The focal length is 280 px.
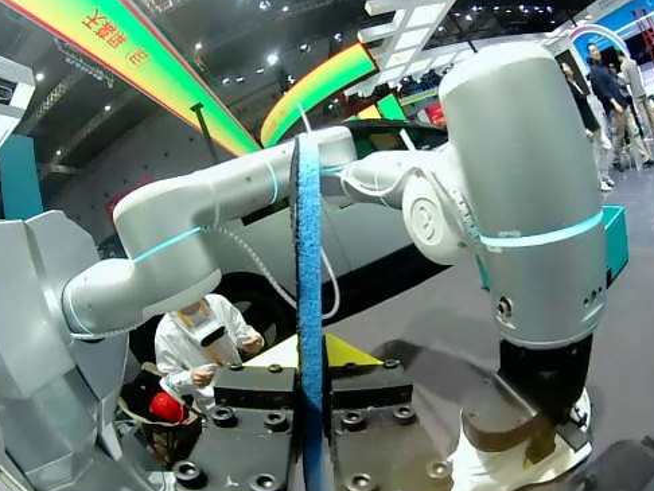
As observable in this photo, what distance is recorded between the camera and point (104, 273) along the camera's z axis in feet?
1.12

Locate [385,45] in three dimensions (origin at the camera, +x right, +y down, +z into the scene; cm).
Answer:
(149.9, -486.3, 562.4)

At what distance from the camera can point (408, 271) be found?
281.8 cm

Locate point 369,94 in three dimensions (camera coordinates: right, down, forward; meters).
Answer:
(1.067, -3.647, 6.210)

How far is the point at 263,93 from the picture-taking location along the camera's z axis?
602.5 centimetres

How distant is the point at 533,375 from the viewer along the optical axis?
0.508 ft

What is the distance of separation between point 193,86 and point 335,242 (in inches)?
194.36

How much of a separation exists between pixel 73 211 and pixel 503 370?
25.869ft

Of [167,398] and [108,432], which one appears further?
[167,398]

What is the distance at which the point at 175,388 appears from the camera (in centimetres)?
99.8

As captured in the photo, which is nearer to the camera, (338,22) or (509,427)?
(509,427)

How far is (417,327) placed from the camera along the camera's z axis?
0.75 meters

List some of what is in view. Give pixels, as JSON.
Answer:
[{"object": "sneaker", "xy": [509, 468]}]

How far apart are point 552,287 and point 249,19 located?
236.56 inches

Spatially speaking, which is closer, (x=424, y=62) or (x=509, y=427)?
(x=509, y=427)

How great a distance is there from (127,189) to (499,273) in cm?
709.2

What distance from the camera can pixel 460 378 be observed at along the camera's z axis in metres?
0.48

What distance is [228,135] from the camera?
5971mm
